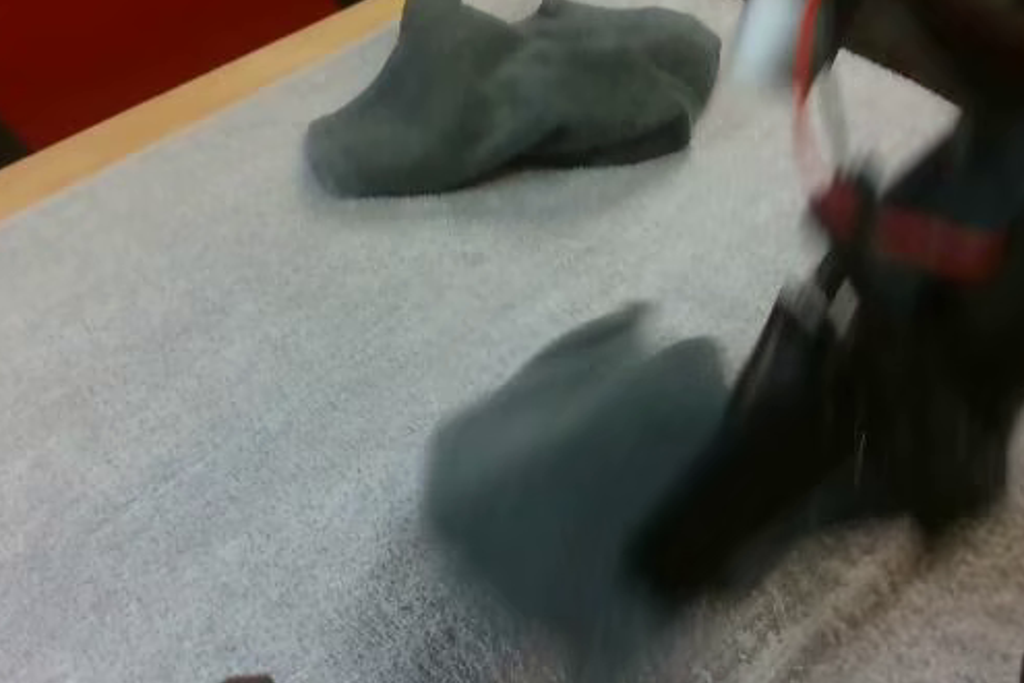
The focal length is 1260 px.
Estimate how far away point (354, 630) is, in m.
0.510
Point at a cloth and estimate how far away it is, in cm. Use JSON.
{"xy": [582, 83], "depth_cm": 65.0}
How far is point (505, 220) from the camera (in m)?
0.657
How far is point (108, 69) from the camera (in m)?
0.801
